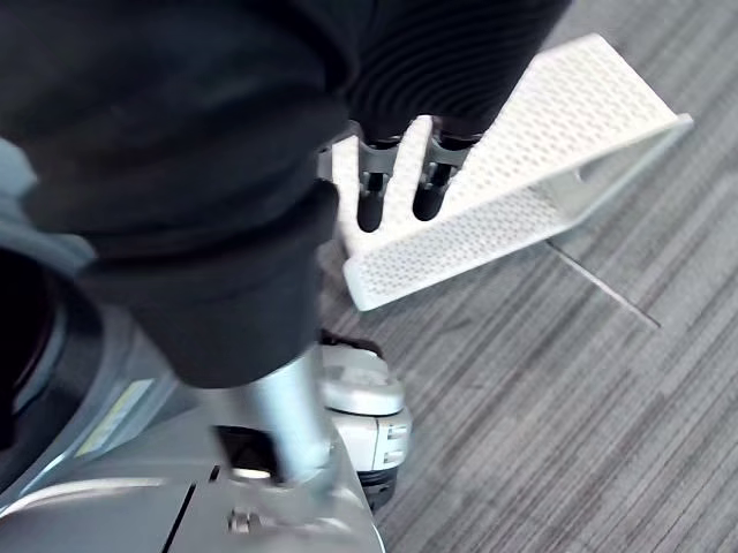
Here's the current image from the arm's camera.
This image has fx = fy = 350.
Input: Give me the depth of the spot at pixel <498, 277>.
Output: About 58.7 cm.
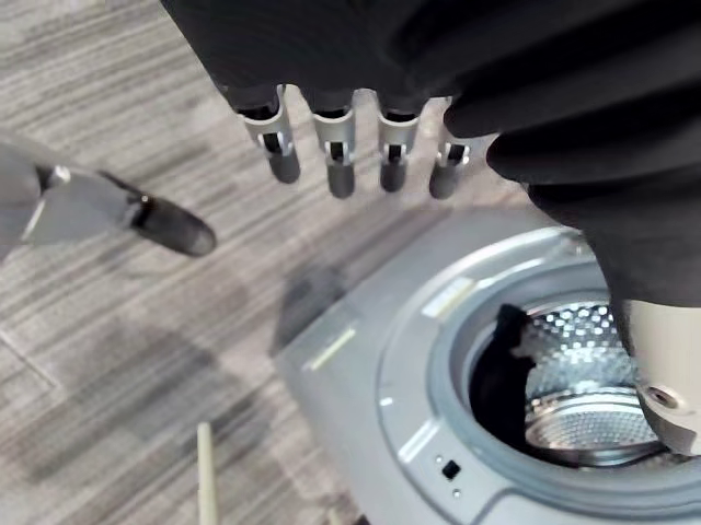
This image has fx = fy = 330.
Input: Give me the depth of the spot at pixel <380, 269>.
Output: About 70.0 cm.
